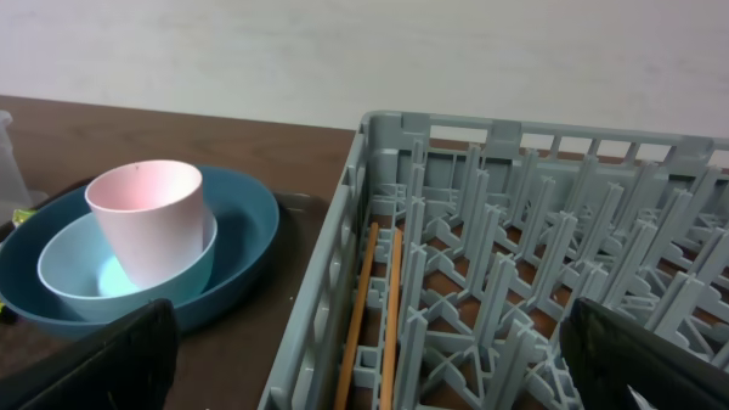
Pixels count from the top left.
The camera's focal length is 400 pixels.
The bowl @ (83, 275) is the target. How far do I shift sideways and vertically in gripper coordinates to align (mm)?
Left 211 mm; down 108 mm.

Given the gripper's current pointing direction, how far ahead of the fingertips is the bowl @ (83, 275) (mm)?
165 mm.

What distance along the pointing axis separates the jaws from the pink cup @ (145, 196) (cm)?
20.6 cm.

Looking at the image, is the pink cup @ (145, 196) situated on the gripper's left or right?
Left.

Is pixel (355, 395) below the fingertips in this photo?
Yes.

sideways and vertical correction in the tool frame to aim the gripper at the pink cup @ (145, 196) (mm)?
Left 174 mm; down 62 mm.

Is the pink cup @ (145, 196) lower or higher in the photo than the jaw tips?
Higher.

